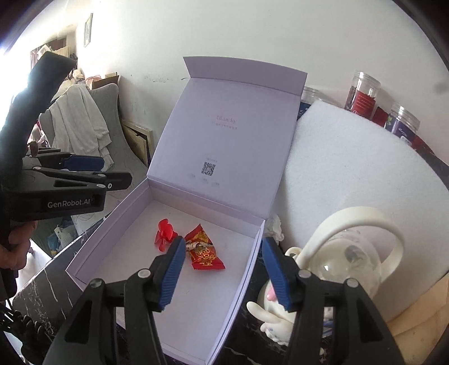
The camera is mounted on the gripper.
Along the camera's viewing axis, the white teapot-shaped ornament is 107 millimetres out.
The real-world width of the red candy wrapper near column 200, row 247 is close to 37 millimetres.
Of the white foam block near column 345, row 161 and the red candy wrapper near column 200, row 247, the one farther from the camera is the red candy wrapper.
